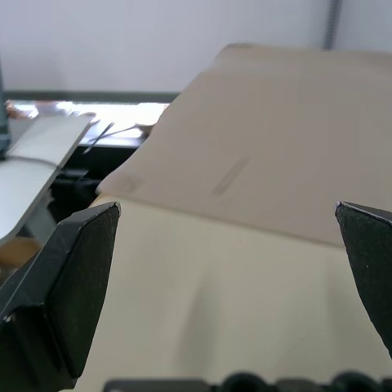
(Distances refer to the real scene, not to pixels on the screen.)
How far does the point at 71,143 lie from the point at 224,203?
54.7 centimetres

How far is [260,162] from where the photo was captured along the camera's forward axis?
293 mm

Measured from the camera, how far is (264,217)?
0.24 meters

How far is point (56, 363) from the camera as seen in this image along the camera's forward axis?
66mm

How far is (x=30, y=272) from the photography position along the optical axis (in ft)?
0.21

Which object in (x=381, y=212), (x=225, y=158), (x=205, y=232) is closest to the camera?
(x=381, y=212)

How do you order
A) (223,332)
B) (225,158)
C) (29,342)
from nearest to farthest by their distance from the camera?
(29,342) → (223,332) → (225,158)

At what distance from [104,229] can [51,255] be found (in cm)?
2.3

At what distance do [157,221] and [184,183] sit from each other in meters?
0.05

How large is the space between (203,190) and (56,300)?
0.21 metres

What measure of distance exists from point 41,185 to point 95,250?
21.88 inches

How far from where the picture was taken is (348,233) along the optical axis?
0.10m

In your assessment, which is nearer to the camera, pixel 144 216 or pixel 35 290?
pixel 35 290

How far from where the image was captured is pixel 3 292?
0.06 m

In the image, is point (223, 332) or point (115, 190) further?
point (115, 190)

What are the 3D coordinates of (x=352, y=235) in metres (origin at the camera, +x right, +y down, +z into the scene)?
(0.046, 0.012, 0.092)

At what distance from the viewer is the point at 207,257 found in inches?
8.41

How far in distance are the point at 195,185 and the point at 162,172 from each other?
0.04 m

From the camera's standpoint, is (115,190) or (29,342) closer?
(29,342)

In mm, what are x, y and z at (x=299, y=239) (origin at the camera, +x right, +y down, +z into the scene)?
(70, 30, 216)

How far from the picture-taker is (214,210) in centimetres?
24.7

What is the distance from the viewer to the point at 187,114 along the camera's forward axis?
0.38 metres

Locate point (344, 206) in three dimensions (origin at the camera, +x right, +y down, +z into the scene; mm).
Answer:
(45, 3, 97)
